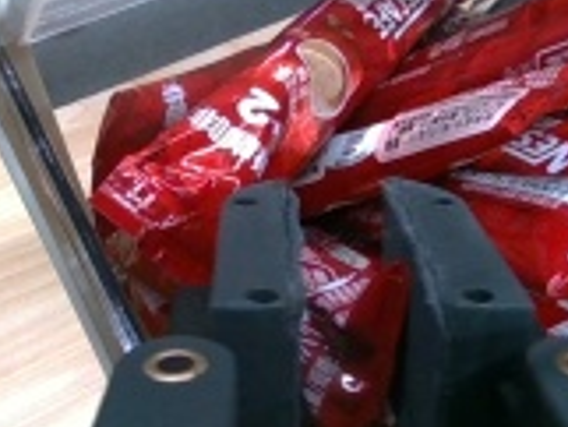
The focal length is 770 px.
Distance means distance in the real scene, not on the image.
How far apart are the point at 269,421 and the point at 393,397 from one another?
20mm

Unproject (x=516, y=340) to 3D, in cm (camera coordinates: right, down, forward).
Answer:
(2.3, 1.2, 7.5)

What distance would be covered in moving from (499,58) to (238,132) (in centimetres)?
5.2

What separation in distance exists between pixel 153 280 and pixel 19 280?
309mm

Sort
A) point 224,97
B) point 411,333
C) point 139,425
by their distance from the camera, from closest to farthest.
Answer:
point 139,425
point 411,333
point 224,97

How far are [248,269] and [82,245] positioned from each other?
0.04 m

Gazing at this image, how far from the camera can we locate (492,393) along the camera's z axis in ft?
0.25

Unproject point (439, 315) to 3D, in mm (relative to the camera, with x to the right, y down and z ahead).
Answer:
(15, 10, 75)

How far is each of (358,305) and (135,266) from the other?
0.098 ft

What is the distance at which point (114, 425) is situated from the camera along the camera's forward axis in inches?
2.45

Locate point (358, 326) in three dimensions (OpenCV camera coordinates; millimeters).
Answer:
(9, 13, 91)

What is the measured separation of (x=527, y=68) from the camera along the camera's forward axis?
0.13 meters

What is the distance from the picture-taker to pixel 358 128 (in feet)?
0.46

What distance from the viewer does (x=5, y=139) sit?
0.360 feet

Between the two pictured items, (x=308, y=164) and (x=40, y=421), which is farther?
(x=40, y=421)

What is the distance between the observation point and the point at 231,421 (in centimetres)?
6.3

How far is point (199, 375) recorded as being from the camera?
68 mm

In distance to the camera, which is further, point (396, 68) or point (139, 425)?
point (396, 68)

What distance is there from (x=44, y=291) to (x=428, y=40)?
0.28 m

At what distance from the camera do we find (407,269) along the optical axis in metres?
0.09

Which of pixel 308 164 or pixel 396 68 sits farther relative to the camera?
pixel 396 68

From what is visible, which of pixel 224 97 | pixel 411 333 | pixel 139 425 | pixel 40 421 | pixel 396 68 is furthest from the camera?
pixel 40 421

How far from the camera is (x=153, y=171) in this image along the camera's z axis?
0.11m
